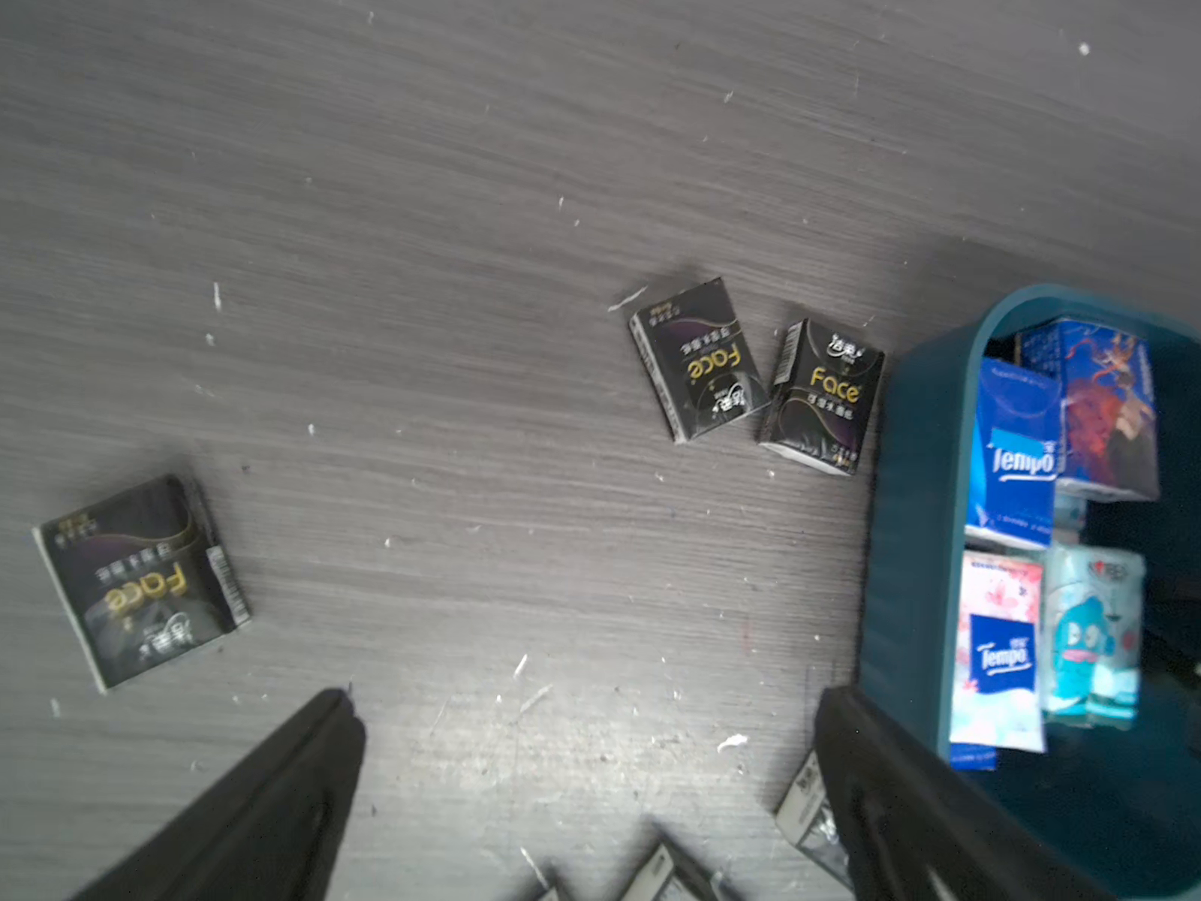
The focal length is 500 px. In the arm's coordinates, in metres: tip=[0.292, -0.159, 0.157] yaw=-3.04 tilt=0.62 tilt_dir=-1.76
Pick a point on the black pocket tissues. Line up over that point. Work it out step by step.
Black pocket tissues: pixel (699, 363)
Going straight down, the gripper lands at: (514, 589)
Offset right in the picture ≈ 0.083 m
Offset up in the picture ≈ 0.098 m
Picture right, in the arm's axes = (cos(yaw), sin(yaw)) = (cos(-3.04), sin(-3.04)) = (-0.995, -0.101)
Picture up, in the arm's axes = (-sin(yaw), cos(yaw)) = (0.101, -0.995)
Move = offset right × picture right + offset up × picture up = 0.083 × (-0.995, -0.101) + 0.098 × (0.101, -0.995) = (-0.073, -0.106) m
New position = tip + move = (0.292, -0.159) + (-0.073, -0.106) = (0.219, -0.265) m
Distance to move = √((-0.073)² + (-0.106)²) = 0.129 m
Lined up before moving (within 0.02 m)? 0.129 ≥ 0.02, so no
